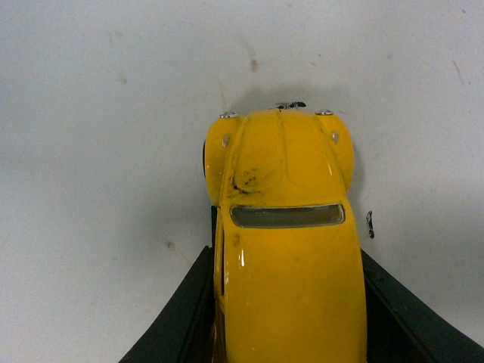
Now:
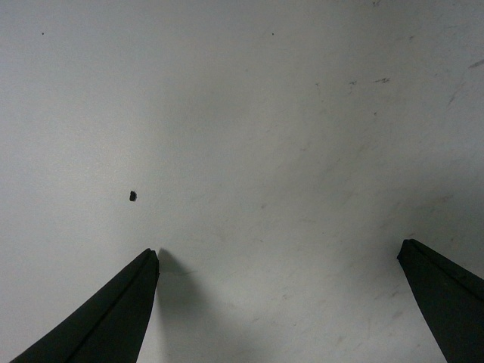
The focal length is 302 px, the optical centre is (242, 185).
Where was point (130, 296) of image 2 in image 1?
on the gripper
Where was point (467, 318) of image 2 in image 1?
on the gripper
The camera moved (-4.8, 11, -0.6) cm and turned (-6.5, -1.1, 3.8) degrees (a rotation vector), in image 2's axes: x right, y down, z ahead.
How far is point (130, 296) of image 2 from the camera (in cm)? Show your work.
In image 1: it moves with the camera, so can't triangulate
Depth ≈ 8.1 cm
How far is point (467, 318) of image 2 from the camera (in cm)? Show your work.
In image 1: it moves with the camera, so can't triangulate
Depth ≈ 7.3 cm
